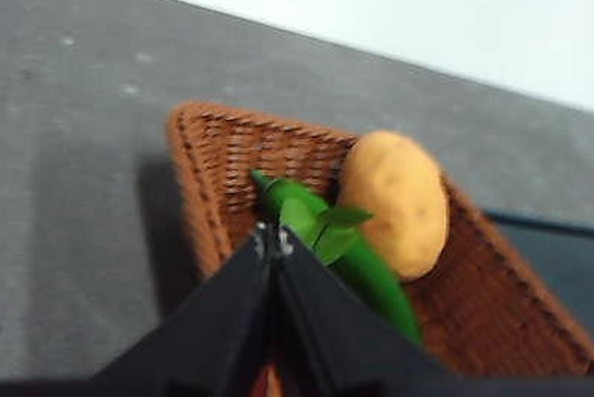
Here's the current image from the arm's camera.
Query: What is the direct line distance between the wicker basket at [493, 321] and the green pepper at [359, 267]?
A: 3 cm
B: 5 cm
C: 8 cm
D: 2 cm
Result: C
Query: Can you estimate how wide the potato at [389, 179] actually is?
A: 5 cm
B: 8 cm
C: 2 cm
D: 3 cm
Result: B
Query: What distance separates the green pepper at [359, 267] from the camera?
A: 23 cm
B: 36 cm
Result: B
